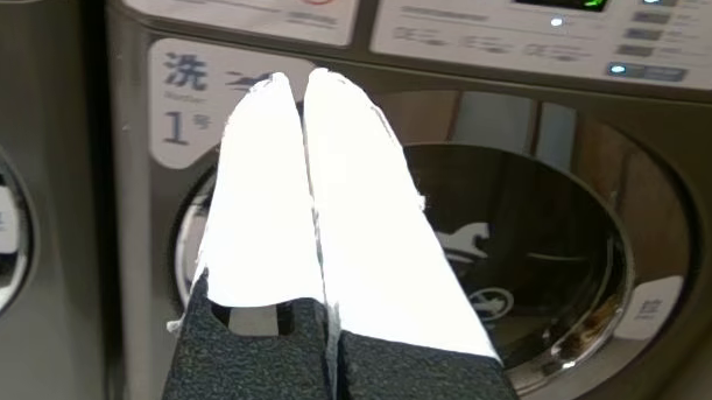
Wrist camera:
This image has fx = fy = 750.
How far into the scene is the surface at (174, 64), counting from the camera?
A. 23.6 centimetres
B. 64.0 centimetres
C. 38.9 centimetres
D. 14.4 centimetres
B.
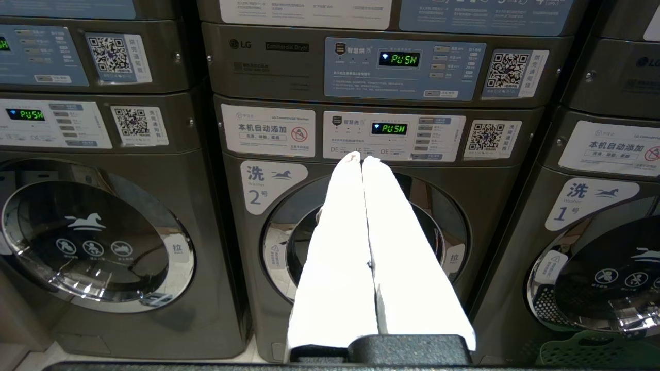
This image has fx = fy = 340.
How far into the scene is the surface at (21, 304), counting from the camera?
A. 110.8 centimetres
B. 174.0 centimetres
A.
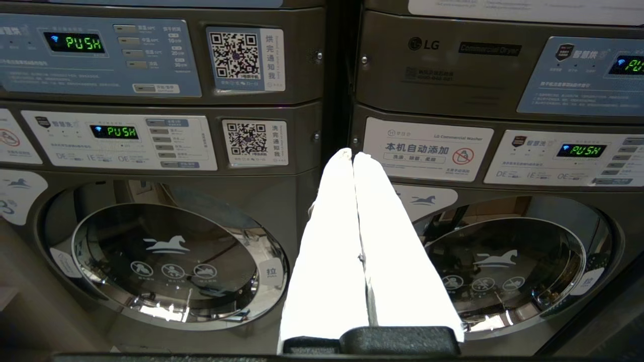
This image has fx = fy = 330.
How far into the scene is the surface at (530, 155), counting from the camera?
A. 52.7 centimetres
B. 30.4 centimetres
A.
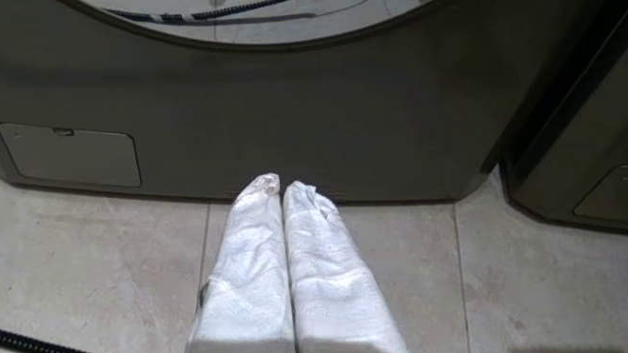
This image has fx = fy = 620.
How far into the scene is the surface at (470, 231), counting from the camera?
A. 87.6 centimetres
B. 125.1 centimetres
A.
